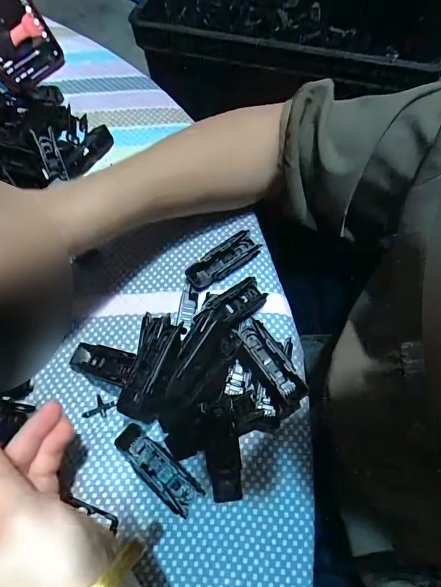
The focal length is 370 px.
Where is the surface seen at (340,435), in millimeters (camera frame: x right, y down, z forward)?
(100, 118, 309)

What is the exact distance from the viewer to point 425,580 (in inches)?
8.28

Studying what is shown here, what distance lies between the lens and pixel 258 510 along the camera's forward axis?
0.243 m

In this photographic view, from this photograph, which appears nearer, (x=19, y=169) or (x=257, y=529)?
(x=257, y=529)

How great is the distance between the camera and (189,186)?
11.95 inches

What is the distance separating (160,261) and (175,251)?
16 millimetres

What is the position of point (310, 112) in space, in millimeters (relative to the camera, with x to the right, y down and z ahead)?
(69, -138, 289)

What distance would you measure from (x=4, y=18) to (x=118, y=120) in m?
0.155

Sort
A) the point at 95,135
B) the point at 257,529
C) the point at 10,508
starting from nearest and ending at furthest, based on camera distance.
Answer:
the point at 10,508
the point at 257,529
the point at 95,135

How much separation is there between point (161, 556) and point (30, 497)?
110 millimetres

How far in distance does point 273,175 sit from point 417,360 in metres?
0.183

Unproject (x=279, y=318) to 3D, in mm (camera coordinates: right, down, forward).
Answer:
(48, 20, 299)

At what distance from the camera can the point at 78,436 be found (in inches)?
10.44

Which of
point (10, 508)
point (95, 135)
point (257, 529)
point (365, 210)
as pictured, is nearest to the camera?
point (10, 508)

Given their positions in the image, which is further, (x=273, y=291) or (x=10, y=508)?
(x=273, y=291)

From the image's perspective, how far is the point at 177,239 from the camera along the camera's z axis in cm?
33.0

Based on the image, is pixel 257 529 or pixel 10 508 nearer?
pixel 10 508

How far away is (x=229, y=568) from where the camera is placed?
0.756 feet

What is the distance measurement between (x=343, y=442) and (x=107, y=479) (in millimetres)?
186

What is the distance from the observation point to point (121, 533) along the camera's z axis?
0.782 ft

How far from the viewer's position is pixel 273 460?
25.5 centimetres

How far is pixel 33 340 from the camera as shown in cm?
29.3

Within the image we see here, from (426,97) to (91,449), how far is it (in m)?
0.331
